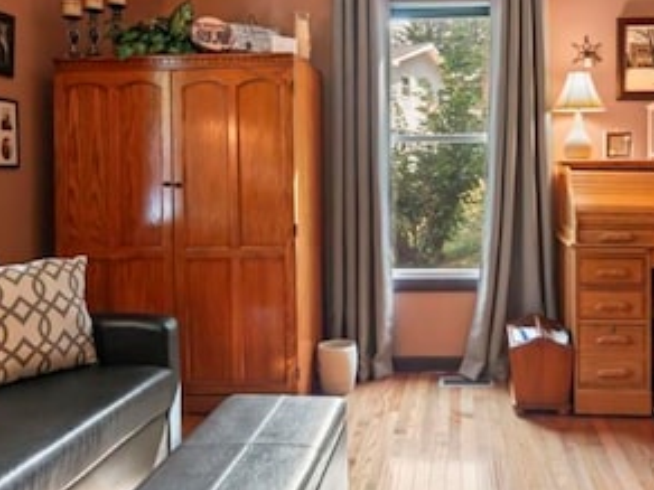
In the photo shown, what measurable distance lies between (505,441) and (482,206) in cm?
142

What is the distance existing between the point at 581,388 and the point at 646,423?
32cm

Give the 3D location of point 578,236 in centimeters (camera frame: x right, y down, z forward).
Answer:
(119, -4, 306)

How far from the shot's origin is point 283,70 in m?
3.26

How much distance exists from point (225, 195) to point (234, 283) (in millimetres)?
425

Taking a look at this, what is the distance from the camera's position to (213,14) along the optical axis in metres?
3.98

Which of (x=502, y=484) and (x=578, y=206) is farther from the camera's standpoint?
(x=578, y=206)

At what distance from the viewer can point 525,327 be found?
3.31 m

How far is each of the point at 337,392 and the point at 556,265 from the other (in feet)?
4.54

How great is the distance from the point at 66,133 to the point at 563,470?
8.94 feet

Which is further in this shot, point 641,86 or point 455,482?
point 641,86

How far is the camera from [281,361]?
11.1 ft

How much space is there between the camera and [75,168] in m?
3.47

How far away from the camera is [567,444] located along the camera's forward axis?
2.83 meters

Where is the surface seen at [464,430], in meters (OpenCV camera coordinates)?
(0.63, 0.83, 3.05)

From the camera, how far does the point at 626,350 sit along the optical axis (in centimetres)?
304

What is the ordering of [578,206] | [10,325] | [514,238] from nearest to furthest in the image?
1. [10,325]
2. [578,206]
3. [514,238]

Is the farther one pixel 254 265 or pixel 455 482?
pixel 254 265

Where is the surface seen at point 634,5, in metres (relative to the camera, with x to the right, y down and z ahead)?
(1.73, -1.34, 3.48)

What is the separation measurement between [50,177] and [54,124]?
0.33 m

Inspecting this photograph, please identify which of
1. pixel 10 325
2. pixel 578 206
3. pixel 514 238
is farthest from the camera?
pixel 514 238

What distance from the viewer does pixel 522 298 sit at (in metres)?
3.67

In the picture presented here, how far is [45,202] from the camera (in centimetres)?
373
